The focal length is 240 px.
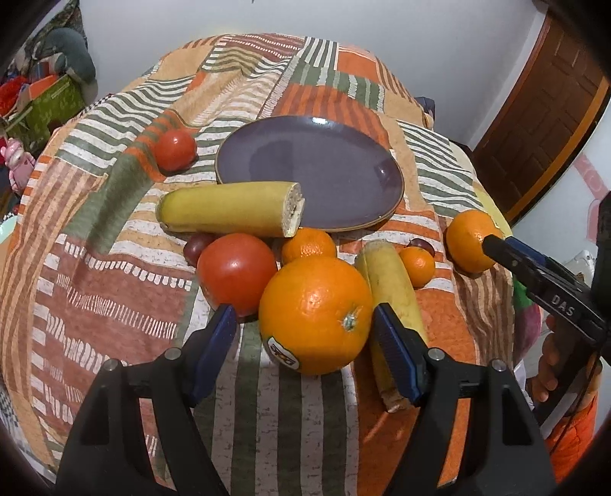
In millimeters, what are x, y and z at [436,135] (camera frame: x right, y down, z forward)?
(248, -211, 363)

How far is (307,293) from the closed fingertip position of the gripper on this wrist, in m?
0.03

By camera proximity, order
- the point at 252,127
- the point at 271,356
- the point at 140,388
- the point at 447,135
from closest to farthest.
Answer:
the point at 140,388 → the point at 271,356 → the point at 252,127 → the point at 447,135

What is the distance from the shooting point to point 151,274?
0.458ft

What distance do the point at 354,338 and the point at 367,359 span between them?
3.7 centimetres

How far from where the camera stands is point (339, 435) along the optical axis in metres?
0.09

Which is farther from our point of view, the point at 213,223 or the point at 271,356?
the point at 213,223

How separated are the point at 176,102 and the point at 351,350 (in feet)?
1.20

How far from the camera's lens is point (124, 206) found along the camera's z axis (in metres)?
0.17

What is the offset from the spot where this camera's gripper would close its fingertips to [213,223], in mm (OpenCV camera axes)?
(-61, -50, 15)

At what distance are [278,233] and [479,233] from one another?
0.606 ft

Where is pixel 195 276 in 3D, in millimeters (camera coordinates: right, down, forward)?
(-76, 21, 148)

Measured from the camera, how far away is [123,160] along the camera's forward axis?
0.547 ft

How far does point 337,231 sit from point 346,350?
9.5 cm

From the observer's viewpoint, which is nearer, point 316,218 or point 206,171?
point 316,218

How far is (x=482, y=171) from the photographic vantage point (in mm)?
1597

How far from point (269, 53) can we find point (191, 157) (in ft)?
1.29

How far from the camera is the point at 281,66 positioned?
354 millimetres

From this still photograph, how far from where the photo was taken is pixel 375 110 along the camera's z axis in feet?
1.28

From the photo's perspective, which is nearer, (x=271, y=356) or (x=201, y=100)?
(x=271, y=356)

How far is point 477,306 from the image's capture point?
0.605 ft

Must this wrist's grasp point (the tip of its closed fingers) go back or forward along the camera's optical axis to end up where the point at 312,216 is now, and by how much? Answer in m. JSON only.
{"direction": "forward", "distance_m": 0.059}

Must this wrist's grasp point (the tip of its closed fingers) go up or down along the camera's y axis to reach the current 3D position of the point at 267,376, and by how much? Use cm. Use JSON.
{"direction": "down", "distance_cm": 3.6}

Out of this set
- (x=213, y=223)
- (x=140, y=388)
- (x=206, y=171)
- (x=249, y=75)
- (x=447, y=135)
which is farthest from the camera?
(x=447, y=135)

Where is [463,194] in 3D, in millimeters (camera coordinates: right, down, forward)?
(228, -76, 282)

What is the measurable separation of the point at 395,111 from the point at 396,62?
1.13 metres

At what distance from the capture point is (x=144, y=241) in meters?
0.15
